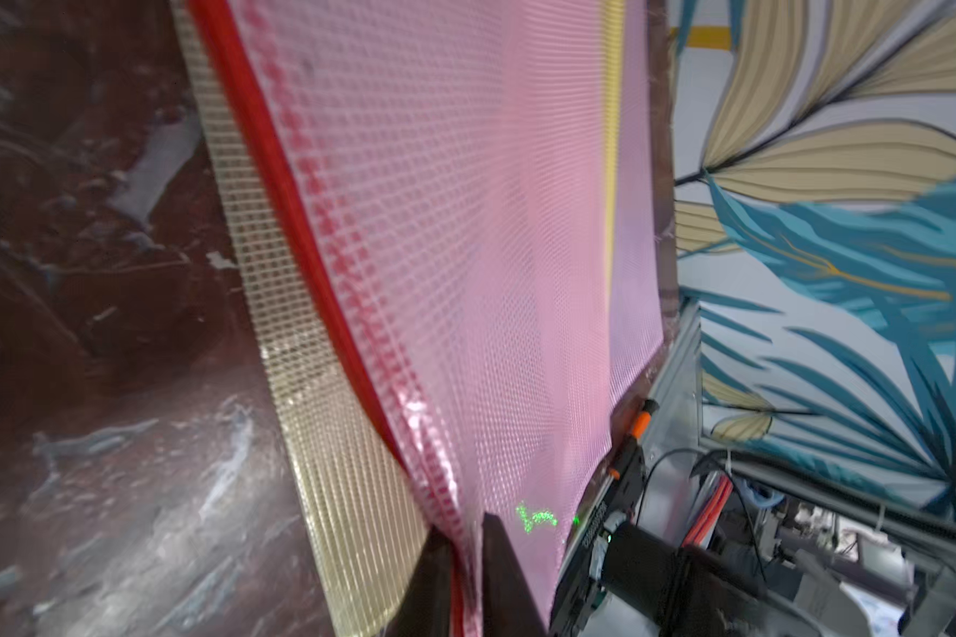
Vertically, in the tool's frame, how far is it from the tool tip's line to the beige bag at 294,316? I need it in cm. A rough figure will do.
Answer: Up 3 centimeters.
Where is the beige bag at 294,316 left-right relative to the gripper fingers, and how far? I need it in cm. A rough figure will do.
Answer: Left 6 centimeters.
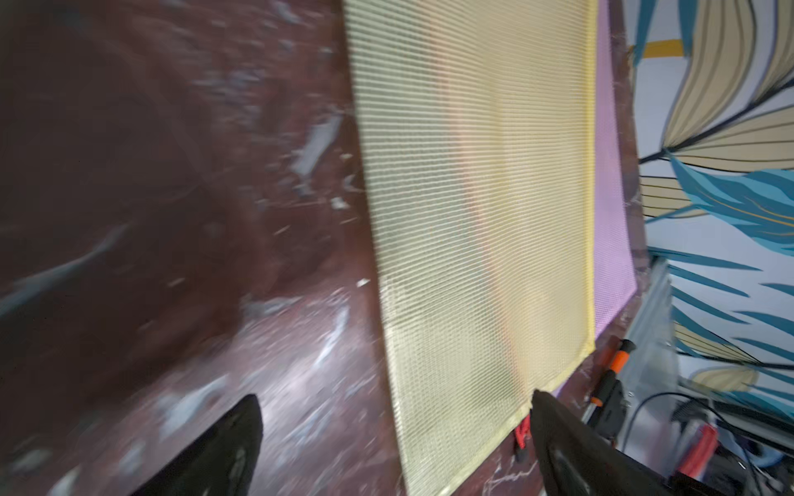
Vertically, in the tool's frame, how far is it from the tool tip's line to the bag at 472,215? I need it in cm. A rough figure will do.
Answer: Up 2 centimeters.
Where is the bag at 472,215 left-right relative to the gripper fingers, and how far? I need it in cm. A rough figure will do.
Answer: Right 5 centimeters.
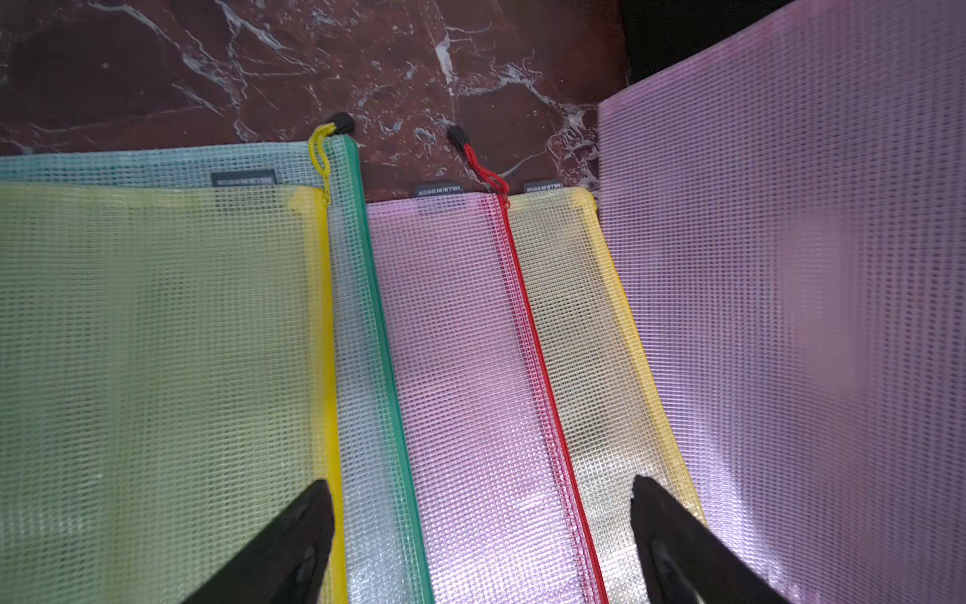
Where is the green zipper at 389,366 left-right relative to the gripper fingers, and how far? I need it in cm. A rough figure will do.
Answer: Left 6 centimeters.
